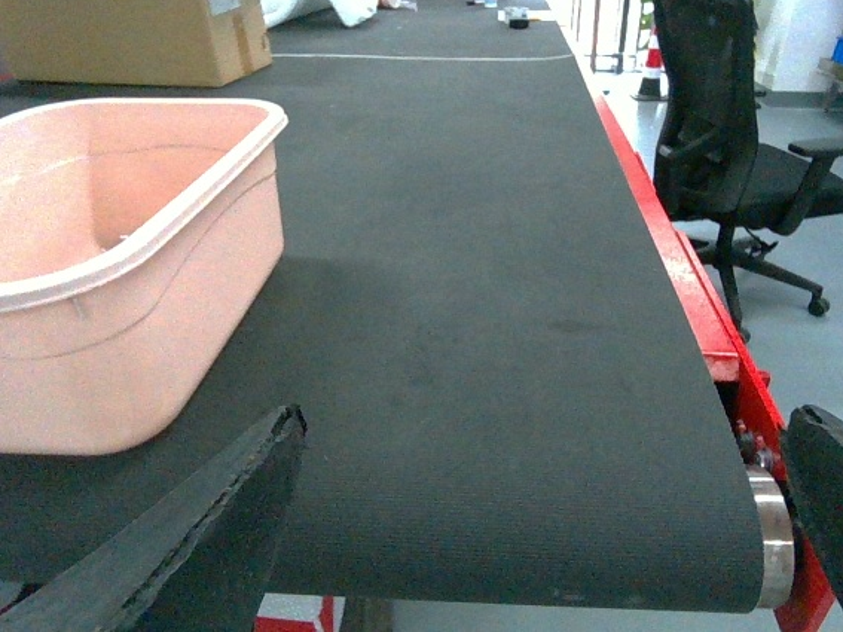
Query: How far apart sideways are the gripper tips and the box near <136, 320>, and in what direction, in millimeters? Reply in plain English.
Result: Measured left/right from the fingertips, the box near <136, 320> sits 208 mm left.
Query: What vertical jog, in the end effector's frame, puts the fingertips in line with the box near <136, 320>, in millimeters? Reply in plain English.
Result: The up/down move of the end effector in its own frame that lines it up with the box near <136, 320> is 111 mm down.
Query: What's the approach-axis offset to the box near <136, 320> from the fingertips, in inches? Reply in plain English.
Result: The forward offset of the box near <136, 320> from the gripper's fingertips along the gripper's axis is 7.7 in.
